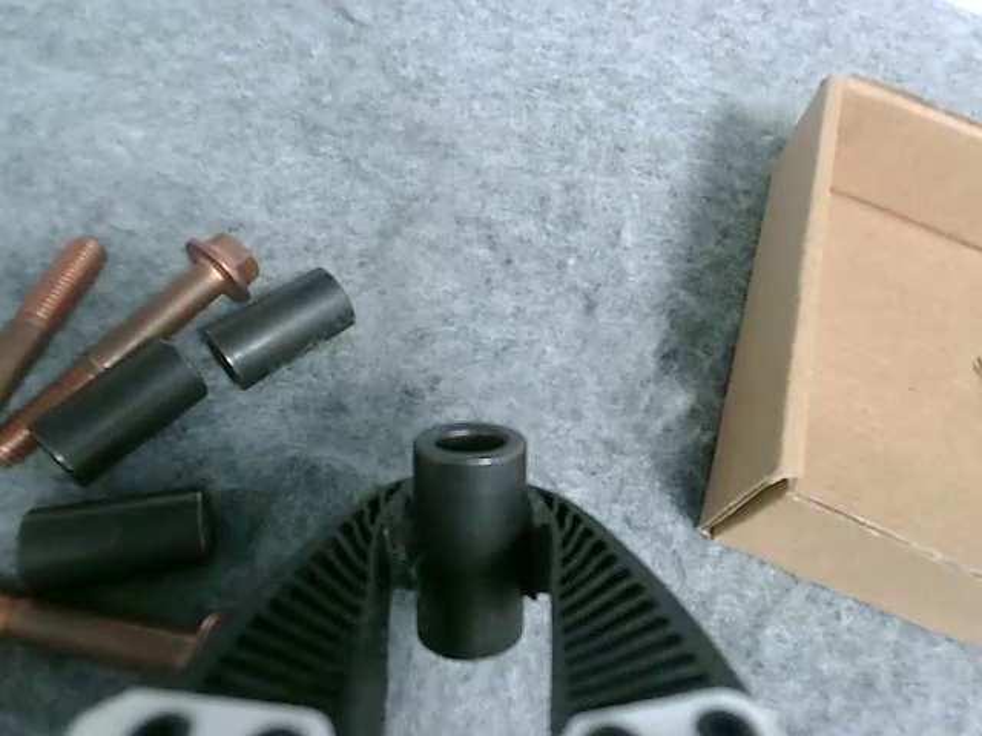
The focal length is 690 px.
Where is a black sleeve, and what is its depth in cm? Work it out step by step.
Pixel: (467, 545)
Endpoints: (465, 660), (473, 424)
Size in the image = √((473 − 465)² + (660 − 424)²) = 236 px
Actual size ≈ 4.0 cm
Depth = focal length × actual size ÷ size in the image = 690 × 4.0 ÷ 236 = 11.7 cm
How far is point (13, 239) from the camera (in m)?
0.180
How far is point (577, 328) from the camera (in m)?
0.201
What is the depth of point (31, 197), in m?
0.188
